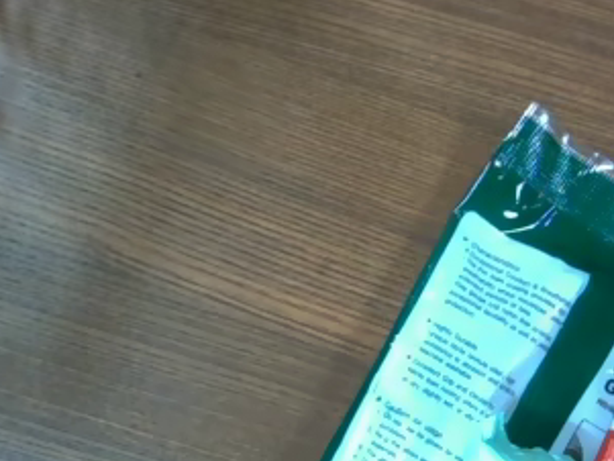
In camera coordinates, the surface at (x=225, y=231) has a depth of 10.1 in.
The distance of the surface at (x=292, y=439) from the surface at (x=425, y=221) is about 3.9 in.
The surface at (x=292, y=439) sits 9.6 in from the camera.
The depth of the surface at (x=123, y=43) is 10.6 in.
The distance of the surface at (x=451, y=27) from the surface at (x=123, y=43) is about 5.2 in.
